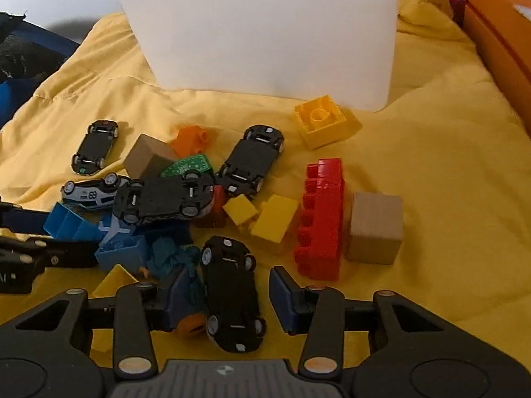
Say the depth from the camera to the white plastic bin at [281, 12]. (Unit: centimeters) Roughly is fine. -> 19
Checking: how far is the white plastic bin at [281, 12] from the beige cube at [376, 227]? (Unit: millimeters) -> 156
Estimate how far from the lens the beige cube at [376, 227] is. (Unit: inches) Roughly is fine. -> 6
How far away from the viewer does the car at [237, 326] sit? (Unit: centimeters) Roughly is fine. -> 13
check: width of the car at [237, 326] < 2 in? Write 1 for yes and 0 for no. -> 1
